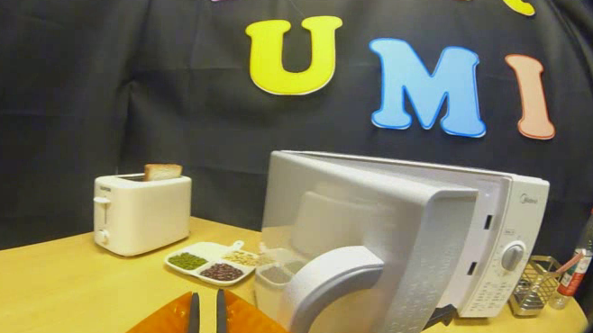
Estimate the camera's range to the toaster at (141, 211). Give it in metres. 0.462 metres.
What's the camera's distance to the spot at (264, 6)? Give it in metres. 0.884 metres.
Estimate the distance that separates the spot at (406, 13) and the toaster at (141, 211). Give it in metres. 0.957 metres.
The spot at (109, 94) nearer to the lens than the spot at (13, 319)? Nope.
